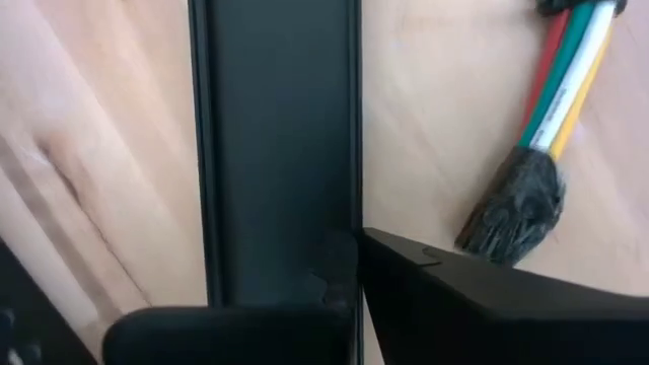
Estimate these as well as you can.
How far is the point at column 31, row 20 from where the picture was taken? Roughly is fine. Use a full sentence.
Relative to the camera, the point at column 31, row 20 sits at a depth of 96 mm.
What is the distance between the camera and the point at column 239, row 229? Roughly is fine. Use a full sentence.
In this image, the depth of the point at column 239, row 229 is roughly 106 mm.
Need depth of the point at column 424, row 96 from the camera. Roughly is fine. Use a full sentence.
Measured from the camera, the point at column 424, row 96 is 95 mm away.
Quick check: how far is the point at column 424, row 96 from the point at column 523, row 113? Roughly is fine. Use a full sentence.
The direct distance between the point at column 424, row 96 and the point at column 523, row 113 works out to 31 mm.
